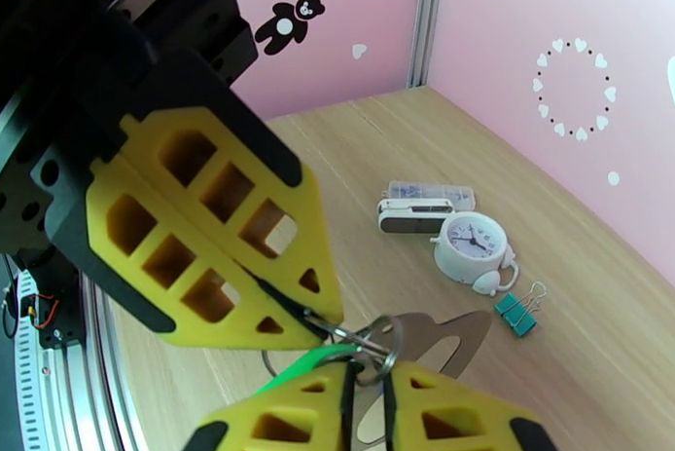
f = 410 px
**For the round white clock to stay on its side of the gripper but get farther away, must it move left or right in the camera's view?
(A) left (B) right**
B

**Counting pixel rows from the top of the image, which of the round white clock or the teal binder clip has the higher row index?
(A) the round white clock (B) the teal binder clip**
B

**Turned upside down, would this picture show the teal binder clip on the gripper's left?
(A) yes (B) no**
A

